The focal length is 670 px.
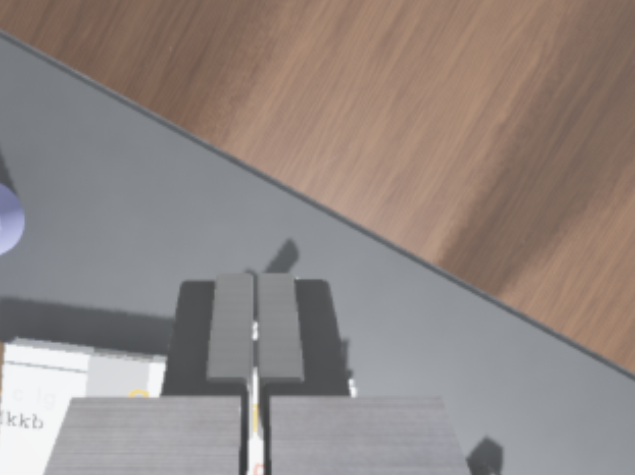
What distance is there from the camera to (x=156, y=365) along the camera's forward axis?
0.936ft

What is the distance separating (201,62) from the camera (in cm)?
117.6

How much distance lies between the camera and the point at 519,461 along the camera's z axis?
32.1cm

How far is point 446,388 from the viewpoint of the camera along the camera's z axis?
313 mm

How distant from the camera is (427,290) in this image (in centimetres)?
30.4
